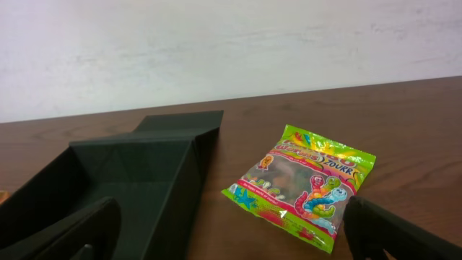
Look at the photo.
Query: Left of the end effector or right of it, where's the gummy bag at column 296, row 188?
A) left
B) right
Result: B
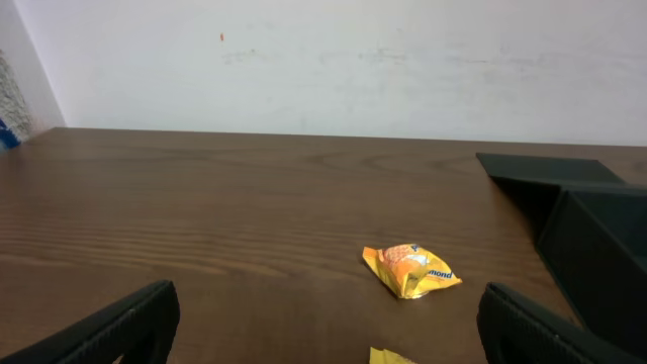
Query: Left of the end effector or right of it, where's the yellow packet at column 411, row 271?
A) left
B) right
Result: B
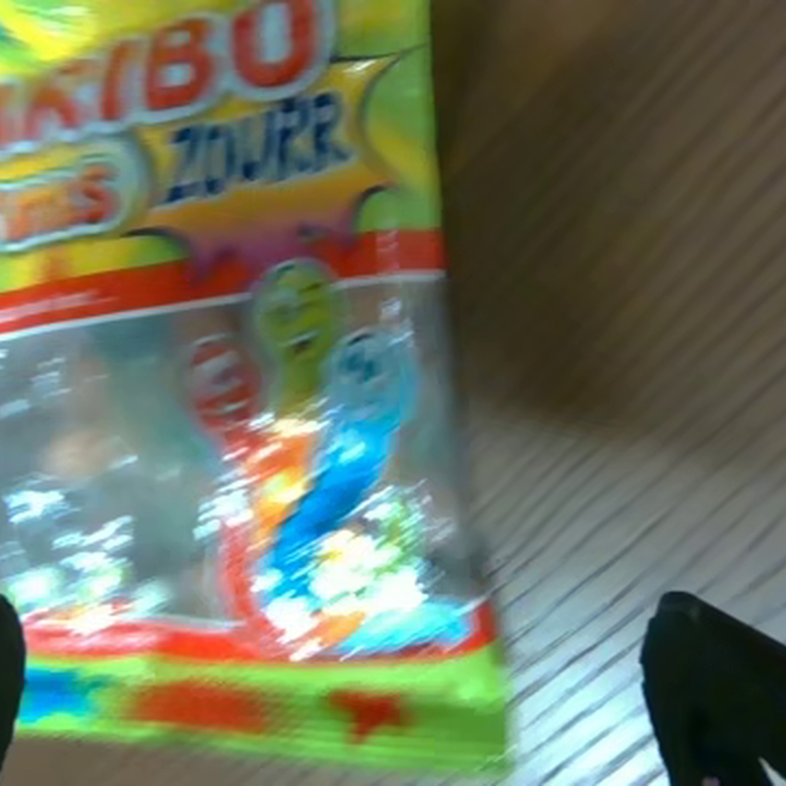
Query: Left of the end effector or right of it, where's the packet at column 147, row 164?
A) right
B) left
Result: B
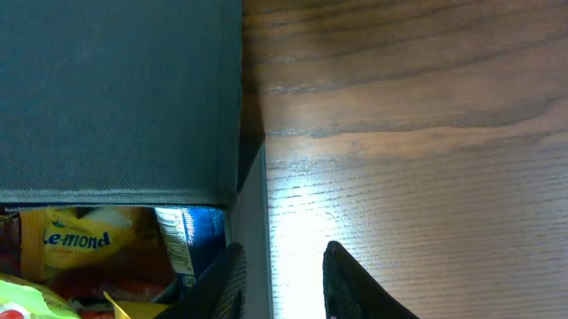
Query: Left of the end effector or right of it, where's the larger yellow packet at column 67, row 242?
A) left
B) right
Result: A
